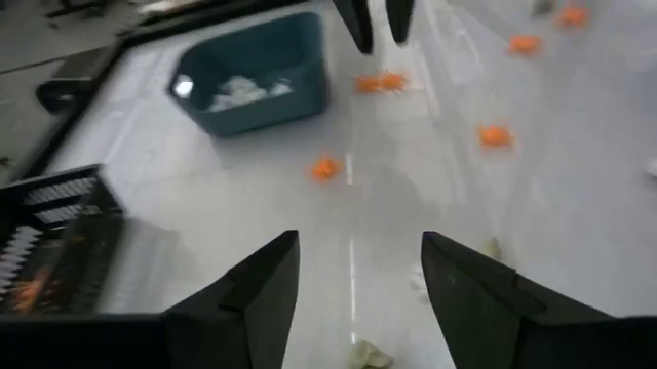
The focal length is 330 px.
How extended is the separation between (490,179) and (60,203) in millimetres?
355

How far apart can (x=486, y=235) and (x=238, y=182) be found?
201mm

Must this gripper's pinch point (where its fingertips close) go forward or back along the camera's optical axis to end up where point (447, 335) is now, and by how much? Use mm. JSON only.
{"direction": "back", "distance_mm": 22}

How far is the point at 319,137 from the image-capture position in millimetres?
303

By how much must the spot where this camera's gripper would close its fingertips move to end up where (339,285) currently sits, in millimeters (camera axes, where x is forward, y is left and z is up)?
(105, 5, -44)

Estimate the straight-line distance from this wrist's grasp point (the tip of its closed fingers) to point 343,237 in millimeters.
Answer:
127

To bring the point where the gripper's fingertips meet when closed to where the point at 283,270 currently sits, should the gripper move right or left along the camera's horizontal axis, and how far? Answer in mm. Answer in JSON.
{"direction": "left", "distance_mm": 22}

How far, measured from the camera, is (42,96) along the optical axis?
17.78 inches

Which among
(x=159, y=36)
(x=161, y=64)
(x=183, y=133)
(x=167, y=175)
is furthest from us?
(x=159, y=36)

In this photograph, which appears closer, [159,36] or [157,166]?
[157,166]

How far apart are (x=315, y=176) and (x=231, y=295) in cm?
21.4

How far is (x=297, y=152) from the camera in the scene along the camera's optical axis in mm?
299

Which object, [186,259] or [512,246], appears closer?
[512,246]

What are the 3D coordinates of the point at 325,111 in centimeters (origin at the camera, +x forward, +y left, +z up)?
(32.4, 0.5, 7.4)

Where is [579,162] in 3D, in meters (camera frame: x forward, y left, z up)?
(0.227, -0.171, 0.017)

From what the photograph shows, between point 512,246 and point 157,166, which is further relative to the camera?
point 157,166

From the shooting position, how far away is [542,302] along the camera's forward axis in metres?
0.062

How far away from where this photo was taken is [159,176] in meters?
0.324

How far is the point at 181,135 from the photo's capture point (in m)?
0.357

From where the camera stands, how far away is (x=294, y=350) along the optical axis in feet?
0.648

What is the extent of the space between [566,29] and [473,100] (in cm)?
13.0

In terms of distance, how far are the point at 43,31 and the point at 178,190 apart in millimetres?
4550

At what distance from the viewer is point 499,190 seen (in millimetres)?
228

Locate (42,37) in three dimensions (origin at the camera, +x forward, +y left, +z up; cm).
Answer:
(334.2, 293.1, 152.6)

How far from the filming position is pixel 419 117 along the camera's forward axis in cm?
28.9

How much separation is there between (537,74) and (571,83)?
0.027m

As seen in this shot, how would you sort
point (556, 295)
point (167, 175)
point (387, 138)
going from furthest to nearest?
point (167, 175) > point (387, 138) > point (556, 295)
